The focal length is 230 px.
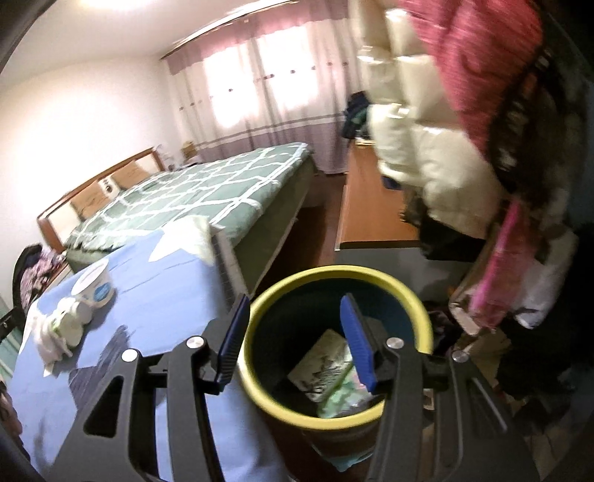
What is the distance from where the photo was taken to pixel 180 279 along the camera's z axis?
1.023ft

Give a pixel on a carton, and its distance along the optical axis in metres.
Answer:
(319,363), 0.351 metres

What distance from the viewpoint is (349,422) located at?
15.5 centimetres

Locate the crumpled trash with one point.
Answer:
(59,330)

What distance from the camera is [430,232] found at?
0.360 metres

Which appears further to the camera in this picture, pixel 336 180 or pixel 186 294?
pixel 336 180

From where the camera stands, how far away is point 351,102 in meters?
2.239

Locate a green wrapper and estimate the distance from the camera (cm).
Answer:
[341,393], 30.2 cm

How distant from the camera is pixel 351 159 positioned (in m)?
1.320

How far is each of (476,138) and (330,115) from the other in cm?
281.0

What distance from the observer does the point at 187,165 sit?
309.6 cm

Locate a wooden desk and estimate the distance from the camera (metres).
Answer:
(371, 208), 0.747 metres

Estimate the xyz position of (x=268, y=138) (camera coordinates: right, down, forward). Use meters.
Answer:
(-0.351, -1.441, 2.880)

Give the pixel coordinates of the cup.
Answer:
(94,287)

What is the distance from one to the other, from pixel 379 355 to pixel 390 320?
0.881ft

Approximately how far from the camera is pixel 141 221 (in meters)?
1.240

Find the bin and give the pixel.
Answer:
(267, 386)

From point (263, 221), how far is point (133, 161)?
2413mm

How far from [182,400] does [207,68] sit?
371.6 cm

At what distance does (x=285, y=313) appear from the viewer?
0.342 meters

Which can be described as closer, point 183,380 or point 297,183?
point 183,380

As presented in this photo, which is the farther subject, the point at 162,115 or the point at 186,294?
the point at 162,115

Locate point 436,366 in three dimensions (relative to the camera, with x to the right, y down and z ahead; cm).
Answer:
(5.1, 4.4, 6.2)
